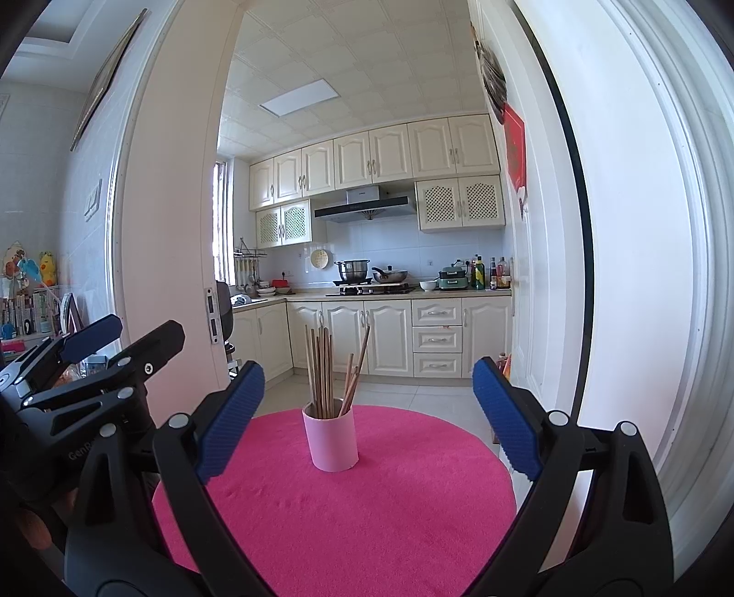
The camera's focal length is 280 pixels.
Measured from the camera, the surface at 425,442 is 460 millimeters away.
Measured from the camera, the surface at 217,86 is 588 millimeters away.
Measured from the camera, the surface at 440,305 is 2159 millimeters away.
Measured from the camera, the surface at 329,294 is 2608 millimeters away.
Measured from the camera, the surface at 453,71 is 1487 millimeters away.
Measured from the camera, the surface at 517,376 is 948 millimeters away.
